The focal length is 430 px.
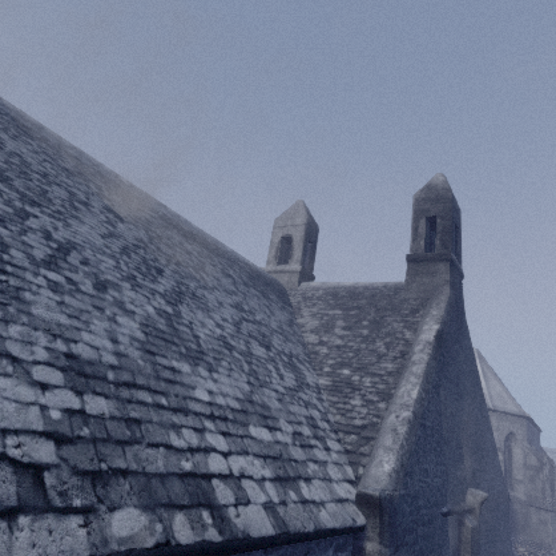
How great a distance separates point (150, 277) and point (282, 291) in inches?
363

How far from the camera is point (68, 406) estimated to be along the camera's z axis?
12.3 ft

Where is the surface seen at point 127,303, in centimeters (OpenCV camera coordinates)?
(-220, 37, 598)

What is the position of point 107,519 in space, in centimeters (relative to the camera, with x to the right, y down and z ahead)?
(-132, 183, 329)

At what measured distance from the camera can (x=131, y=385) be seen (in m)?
4.73

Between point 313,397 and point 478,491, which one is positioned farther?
point 478,491

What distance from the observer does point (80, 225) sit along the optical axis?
6730 millimetres

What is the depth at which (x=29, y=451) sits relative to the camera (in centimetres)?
315

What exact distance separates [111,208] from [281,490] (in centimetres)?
625

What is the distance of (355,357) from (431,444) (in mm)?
2528

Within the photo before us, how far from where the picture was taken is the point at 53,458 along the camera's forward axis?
10.8 feet

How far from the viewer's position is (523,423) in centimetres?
3274

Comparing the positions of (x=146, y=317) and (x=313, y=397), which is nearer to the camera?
(x=146, y=317)

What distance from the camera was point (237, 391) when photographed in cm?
680

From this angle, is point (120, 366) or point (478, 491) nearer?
point (120, 366)

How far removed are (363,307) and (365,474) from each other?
668 cm

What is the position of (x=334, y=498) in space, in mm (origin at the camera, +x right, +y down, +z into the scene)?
(772, 3207, 6788)

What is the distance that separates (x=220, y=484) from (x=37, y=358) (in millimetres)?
2355

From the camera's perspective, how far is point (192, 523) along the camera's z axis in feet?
13.1

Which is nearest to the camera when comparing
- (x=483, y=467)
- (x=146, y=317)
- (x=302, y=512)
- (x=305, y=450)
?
(x=302, y=512)

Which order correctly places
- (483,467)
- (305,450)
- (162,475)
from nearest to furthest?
(162,475) → (305,450) → (483,467)

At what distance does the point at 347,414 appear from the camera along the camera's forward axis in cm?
963

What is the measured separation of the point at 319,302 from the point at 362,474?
7610 millimetres
